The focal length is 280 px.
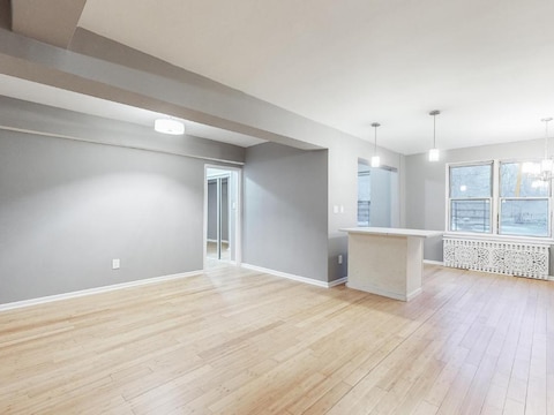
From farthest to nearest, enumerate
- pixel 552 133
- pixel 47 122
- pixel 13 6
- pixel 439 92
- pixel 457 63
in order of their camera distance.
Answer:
pixel 552 133, pixel 47 122, pixel 439 92, pixel 457 63, pixel 13 6

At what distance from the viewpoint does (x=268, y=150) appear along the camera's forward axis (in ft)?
18.0

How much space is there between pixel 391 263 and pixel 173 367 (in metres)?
2.94

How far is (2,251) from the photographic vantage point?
3.66 m

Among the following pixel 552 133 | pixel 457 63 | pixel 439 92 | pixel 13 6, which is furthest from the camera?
pixel 552 133

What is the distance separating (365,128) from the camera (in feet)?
14.7

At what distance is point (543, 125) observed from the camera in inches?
157

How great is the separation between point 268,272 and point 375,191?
3.91m

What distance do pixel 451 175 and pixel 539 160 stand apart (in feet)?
4.84

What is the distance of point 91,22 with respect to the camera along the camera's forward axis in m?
2.06

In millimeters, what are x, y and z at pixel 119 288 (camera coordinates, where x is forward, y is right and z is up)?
(4451, -2367, -1237)

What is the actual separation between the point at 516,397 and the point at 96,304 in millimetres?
4417

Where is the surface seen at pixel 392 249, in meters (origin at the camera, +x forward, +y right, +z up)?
(3.85, 1.65, -0.59)

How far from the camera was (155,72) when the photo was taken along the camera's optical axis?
98.3 inches

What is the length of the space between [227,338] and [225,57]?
2.60 m

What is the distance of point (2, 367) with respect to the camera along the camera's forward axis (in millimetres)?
2411

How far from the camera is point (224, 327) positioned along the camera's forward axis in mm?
3036

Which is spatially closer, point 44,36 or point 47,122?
point 44,36

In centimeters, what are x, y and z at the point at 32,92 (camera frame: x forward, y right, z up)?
(333, -269, 128)

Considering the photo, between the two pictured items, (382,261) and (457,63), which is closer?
(457,63)

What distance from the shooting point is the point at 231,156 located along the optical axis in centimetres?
576

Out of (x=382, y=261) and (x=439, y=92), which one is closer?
(x=439, y=92)

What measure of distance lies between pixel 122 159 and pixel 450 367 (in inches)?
193
